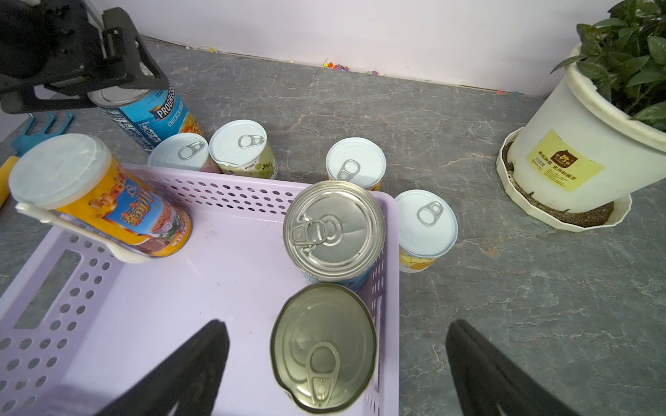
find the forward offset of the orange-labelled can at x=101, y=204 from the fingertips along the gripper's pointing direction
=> 11.2 centimeters
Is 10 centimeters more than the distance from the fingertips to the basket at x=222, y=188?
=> nope
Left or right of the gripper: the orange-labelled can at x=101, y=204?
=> left
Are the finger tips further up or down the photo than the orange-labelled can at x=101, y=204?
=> down
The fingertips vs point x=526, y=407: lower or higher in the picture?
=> higher
